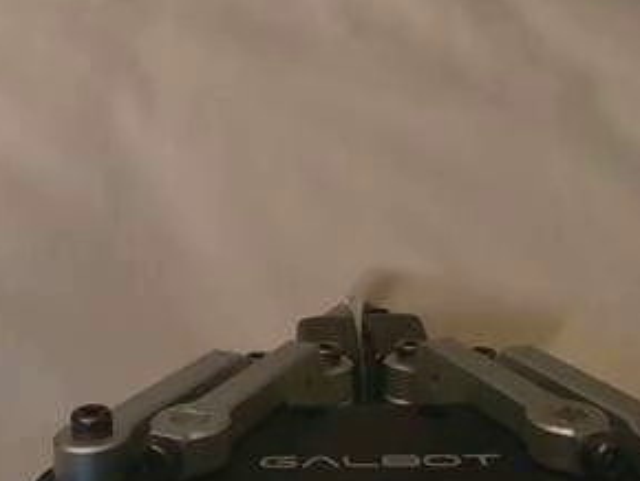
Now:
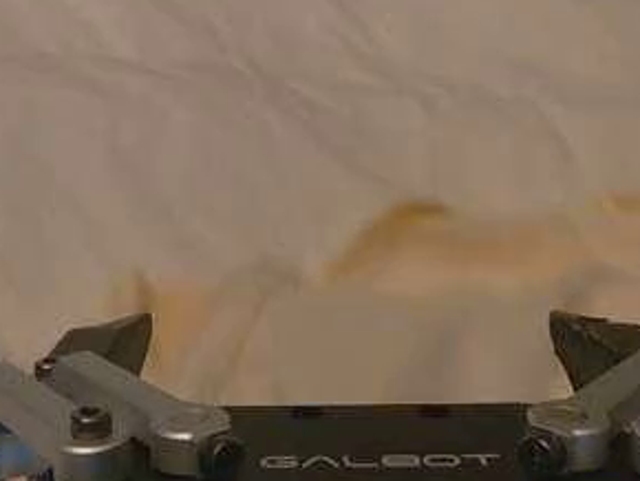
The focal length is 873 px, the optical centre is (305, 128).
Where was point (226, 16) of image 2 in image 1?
[638, 365]
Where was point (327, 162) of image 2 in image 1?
out of view
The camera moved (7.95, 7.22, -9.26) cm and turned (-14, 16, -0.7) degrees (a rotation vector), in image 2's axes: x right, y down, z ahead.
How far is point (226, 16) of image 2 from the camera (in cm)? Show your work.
In image 1: (638, 365)
Lens distortion: small
With the camera's turn undone = (638, 365) rotated by (14, -16, 0.7) degrees = (371, 140)
Parallax in x = 371 - 226 = 145 px
Pixels from centre = 371 - 305 = 66 px
Depth = (focal length * move right - pixels from centre * move ahead) / parallax = (873 * 7.95 - 66 * (-9.26)) / 145 = (6940.35 - (-611.16)) / 145 = 7551.51 / 145 = 52.1 cm
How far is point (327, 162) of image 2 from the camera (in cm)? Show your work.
In image 1: out of view, so can't triangulate
Depth ~ 46.5 cm
